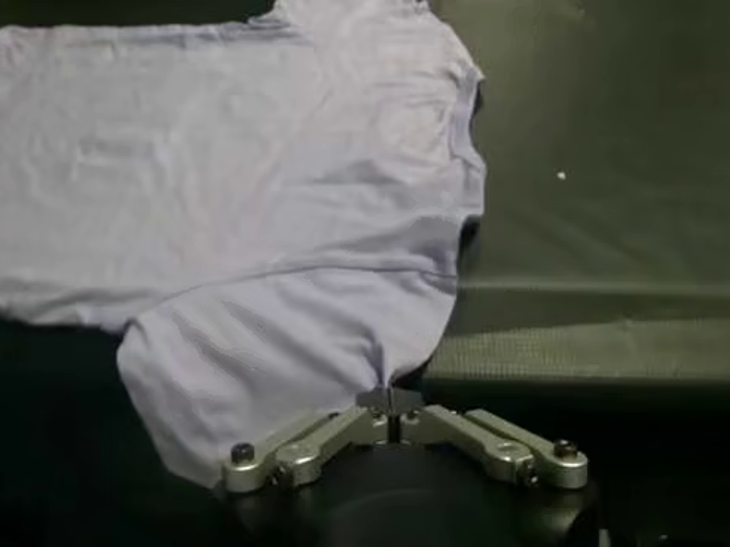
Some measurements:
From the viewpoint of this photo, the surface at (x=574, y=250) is 320 millimeters away.
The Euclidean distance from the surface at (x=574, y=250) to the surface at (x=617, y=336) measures 68 millimeters.
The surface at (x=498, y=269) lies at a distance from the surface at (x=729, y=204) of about 172 millimeters.
